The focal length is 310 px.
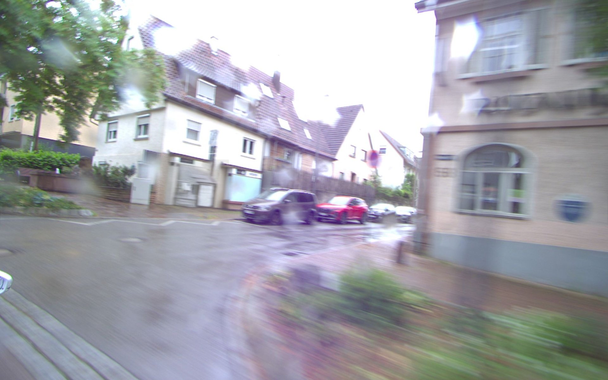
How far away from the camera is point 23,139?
25665 millimetres

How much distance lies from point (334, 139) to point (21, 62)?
27172 mm

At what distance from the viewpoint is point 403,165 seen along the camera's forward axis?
147ft

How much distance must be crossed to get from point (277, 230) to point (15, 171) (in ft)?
54.6

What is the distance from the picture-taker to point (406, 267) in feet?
23.4

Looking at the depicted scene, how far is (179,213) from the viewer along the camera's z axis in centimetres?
1394

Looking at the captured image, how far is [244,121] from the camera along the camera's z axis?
68.8 feet

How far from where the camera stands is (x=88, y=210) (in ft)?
33.3

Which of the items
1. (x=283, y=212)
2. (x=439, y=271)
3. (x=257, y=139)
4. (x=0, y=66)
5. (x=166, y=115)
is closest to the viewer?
(x=439, y=271)

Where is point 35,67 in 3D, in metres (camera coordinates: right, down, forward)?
(-7.68, -3.58, 8.89)

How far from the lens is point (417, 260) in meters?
7.90

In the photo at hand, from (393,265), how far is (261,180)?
50.4 ft

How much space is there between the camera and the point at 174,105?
16.7 meters

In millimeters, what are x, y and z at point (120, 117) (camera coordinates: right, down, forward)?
(-11621, -4923, 19685)

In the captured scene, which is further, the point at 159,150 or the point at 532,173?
the point at 159,150

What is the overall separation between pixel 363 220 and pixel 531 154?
13.5 metres

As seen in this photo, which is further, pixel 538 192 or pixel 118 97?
pixel 118 97

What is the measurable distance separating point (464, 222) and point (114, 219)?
10442 mm

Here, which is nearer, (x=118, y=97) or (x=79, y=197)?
(x=118, y=97)

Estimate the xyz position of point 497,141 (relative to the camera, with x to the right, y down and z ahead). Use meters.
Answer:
(1.60, -0.45, 2.59)

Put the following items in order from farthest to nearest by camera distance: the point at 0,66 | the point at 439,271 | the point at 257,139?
1. the point at 257,139
2. the point at 0,66
3. the point at 439,271

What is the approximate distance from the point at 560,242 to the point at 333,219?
38.6 ft

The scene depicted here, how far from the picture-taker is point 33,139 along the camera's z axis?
2626 centimetres
